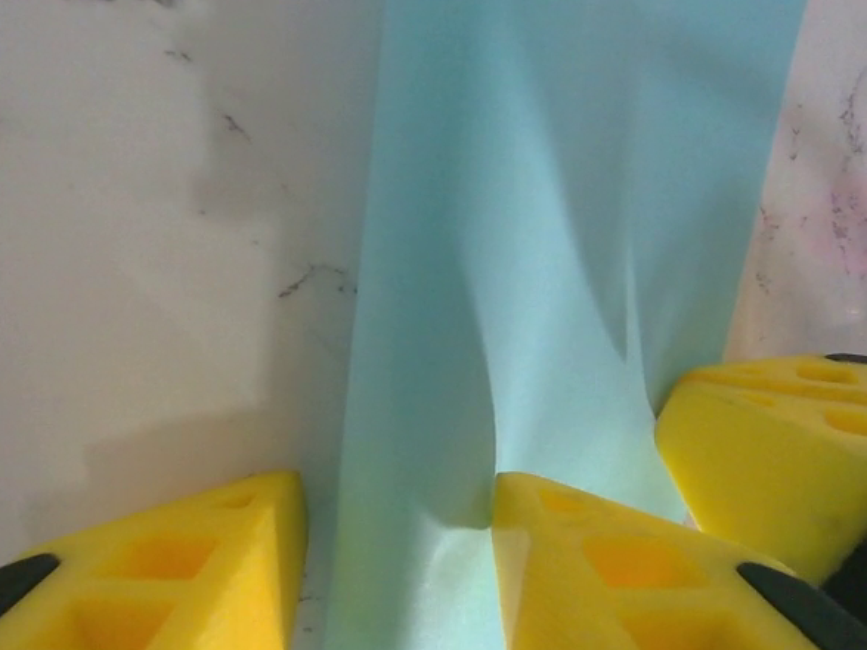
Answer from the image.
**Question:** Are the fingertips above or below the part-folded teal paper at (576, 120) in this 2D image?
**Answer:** below

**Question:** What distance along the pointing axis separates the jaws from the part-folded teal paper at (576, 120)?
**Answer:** about 3.2 cm

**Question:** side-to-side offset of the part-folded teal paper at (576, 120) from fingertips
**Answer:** 2.9 cm right

